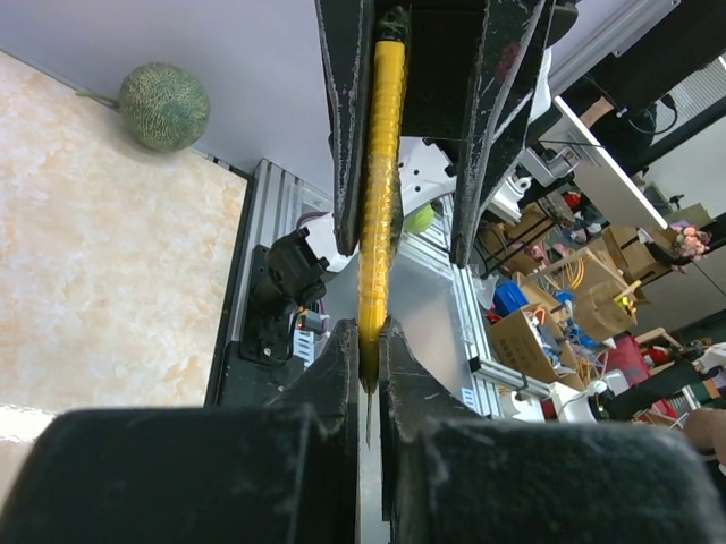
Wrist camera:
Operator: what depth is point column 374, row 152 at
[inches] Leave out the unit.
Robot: 5.4
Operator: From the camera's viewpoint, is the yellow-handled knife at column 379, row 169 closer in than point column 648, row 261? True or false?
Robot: true
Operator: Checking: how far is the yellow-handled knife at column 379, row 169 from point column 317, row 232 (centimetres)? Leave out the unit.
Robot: 41.4
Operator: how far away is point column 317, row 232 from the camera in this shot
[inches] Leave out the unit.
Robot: 21.5
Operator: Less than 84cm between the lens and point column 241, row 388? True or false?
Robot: true
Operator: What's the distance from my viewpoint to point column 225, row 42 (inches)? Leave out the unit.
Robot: 26.1
